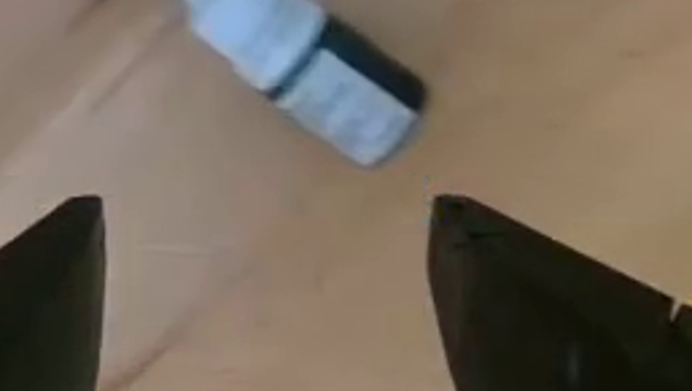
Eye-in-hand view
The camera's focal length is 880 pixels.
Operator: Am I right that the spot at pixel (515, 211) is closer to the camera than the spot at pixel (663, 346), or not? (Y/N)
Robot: N
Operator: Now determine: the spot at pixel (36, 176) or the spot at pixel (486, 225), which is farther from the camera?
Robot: spot at pixel (36, 176)
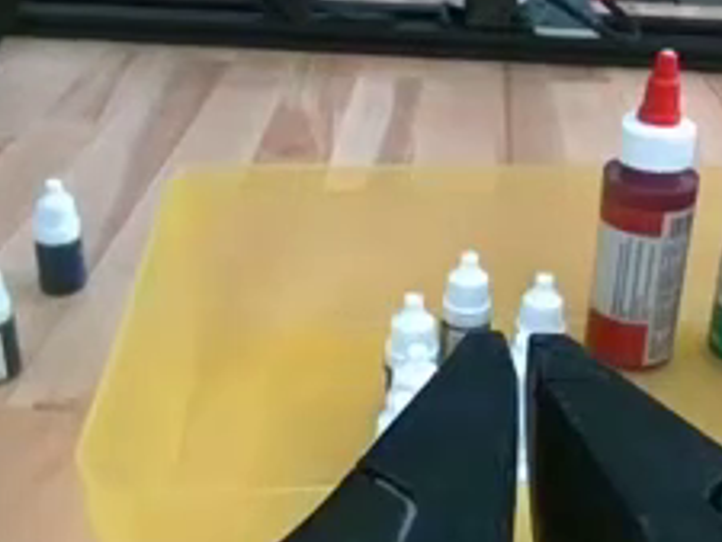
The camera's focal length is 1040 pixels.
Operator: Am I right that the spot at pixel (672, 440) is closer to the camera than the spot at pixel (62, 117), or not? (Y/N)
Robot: Y
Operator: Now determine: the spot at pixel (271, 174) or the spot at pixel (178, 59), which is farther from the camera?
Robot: spot at pixel (178, 59)
